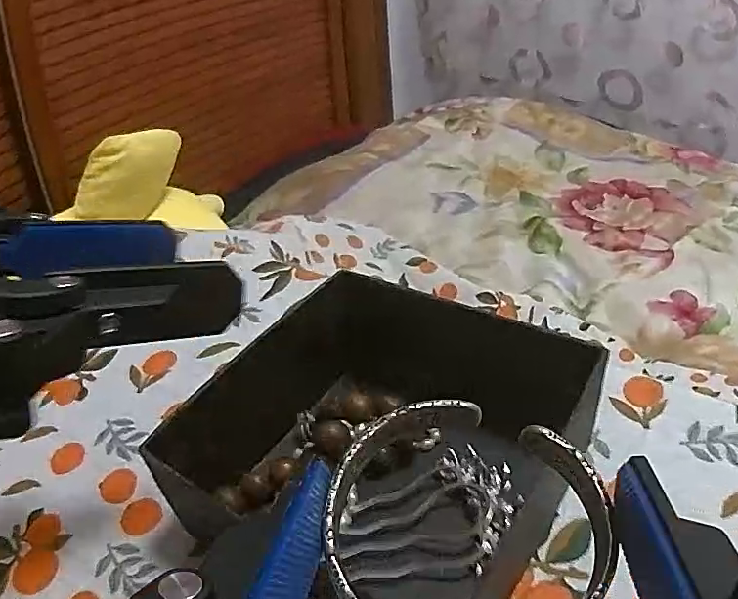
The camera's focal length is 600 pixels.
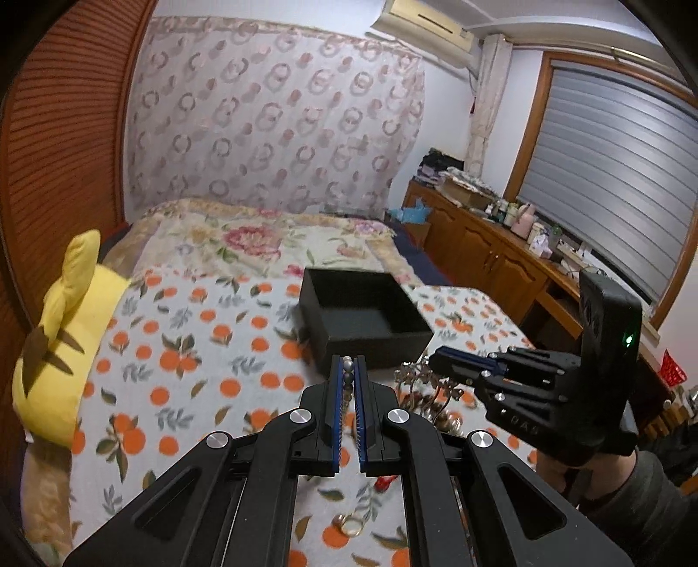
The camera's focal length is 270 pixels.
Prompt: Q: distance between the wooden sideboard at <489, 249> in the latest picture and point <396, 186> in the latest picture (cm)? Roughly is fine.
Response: Straight line: 114 cm.

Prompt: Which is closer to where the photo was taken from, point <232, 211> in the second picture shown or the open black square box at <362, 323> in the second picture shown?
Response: The open black square box at <362, 323> in the second picture shown is nearer the lens.

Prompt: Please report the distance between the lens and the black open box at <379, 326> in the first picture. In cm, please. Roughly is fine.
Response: Around 28 cm.

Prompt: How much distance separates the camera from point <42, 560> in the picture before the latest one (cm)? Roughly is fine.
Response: 23 cm from the camera.

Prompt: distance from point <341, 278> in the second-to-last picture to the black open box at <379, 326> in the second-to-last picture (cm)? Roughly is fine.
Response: Estimated: 3 cm.

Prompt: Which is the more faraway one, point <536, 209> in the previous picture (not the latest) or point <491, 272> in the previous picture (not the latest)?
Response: The more distant is point <536, 209> in the previous picture (not the latest).

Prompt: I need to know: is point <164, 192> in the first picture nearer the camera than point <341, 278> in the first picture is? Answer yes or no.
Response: no

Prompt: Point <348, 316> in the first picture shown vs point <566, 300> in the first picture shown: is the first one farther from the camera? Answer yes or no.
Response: no

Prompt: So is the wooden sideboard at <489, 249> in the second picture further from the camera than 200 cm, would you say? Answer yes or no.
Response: no

